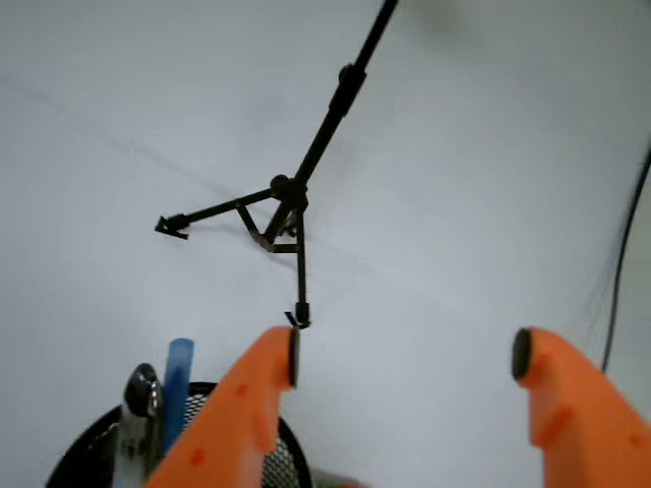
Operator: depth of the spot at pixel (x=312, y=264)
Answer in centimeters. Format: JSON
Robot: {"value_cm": 45.1}
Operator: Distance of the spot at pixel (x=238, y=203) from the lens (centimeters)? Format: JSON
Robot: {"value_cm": 35.8}
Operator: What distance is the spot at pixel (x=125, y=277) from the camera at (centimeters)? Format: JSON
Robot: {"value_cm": 29.4}
